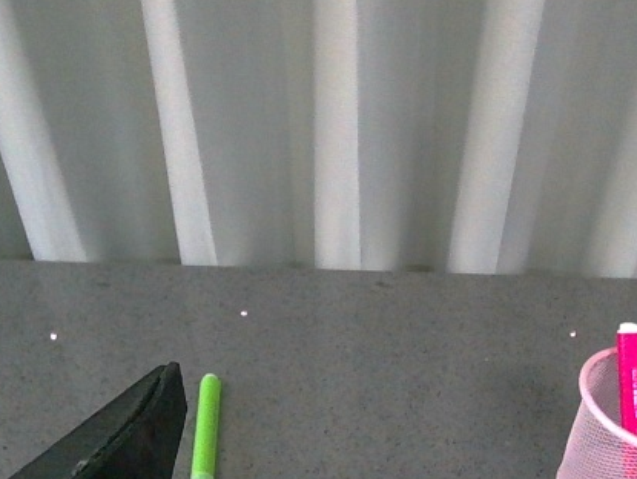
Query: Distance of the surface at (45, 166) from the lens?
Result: 61.2 cm
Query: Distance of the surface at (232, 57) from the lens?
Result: 57.1 cm
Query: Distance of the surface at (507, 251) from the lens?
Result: 63.8 cm
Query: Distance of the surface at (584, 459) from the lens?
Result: 36.4 cm
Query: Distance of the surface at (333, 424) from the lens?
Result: 46.5 cm
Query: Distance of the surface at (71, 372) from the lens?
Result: 52.2 cm
